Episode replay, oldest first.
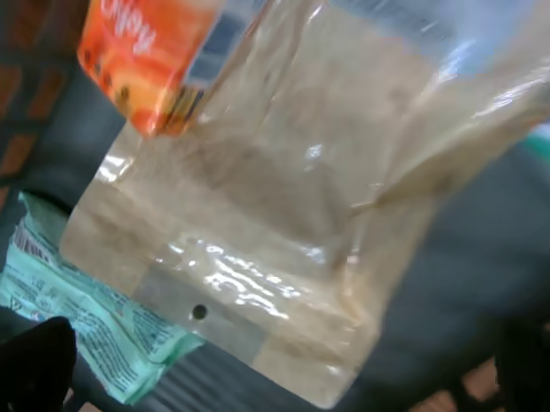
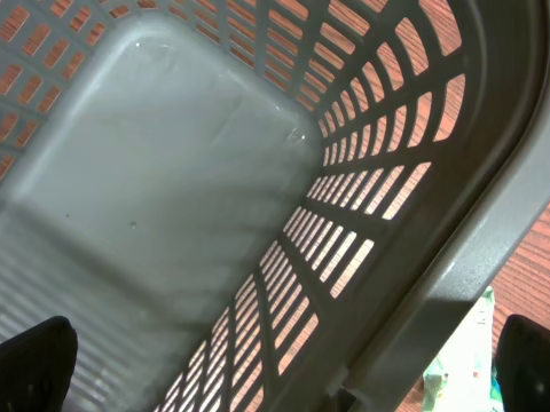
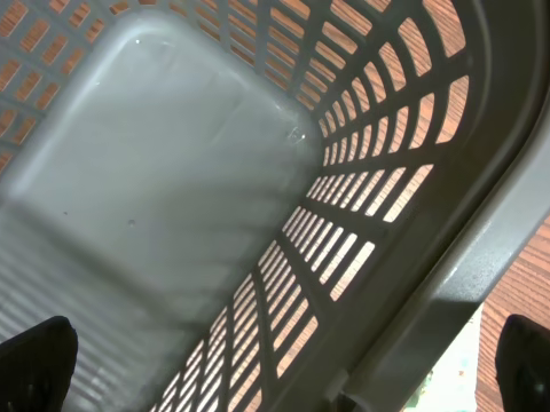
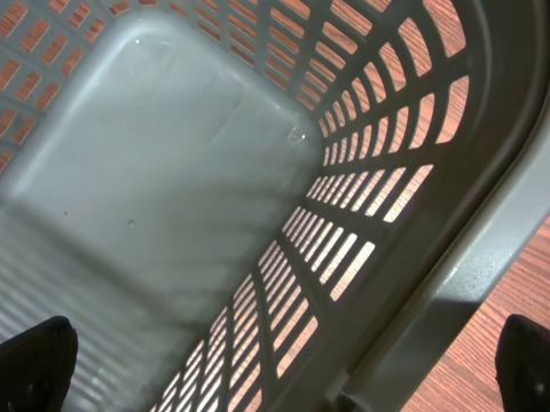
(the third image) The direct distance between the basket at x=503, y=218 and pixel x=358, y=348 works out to 5.3 cm.
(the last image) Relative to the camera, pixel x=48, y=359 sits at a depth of 8.8 cm.
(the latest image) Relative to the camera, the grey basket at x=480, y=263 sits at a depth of 9.9 cm.
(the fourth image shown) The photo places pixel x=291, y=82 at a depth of 31.0 cm.
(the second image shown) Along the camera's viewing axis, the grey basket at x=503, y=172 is 9.9 cm out.
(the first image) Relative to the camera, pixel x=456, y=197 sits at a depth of 16.7 cm.
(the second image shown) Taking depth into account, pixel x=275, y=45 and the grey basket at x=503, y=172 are 20.6 cm apart.
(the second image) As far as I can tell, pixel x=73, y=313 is 34.7 cm from the camera.
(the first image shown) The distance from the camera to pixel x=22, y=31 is 13.1 cm.
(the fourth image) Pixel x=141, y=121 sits 34.4 cm from the camera.
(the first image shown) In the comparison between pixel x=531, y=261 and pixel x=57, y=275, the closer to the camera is pixel x=531, y=261.
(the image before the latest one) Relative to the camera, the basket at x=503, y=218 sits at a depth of 9.8 cm.
